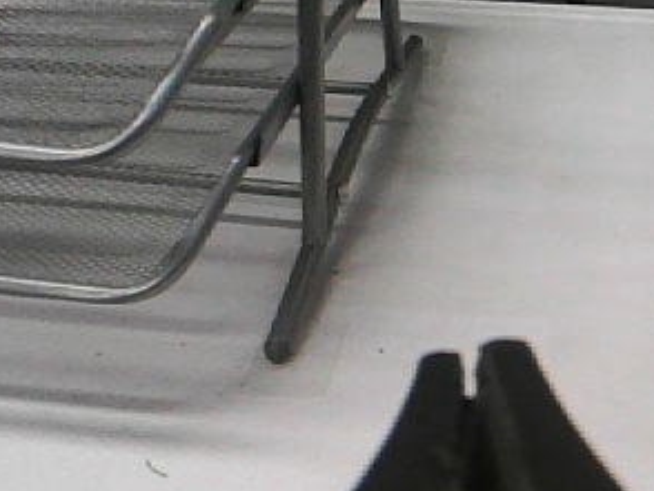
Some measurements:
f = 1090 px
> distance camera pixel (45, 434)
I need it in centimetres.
Roughly 38.3 cm.
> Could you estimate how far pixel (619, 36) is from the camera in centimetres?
Roughly 62.0 cm.
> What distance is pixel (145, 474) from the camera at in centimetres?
Roughly 36.4 cm.
